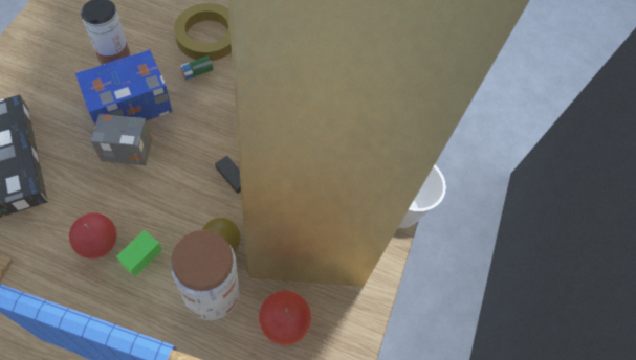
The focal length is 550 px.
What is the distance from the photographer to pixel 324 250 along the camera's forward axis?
2.179 ft

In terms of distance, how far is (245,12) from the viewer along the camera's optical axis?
31.5cm

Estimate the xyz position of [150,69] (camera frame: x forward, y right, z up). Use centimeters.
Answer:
(83.6, -26.0, 17.2)

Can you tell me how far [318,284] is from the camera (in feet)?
2.565

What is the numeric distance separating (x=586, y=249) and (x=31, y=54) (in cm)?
110.6

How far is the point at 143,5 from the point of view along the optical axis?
987 mm

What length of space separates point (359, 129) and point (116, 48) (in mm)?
581

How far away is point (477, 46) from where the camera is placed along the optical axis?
0.339m

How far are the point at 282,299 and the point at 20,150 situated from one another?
452mm

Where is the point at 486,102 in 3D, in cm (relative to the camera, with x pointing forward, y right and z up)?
(207.2, 61.3, 28.6)

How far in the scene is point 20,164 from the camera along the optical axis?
780mm

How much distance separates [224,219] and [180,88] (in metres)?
0.276

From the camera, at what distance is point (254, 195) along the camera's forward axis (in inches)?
21.05

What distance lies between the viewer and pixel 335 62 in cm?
35.4
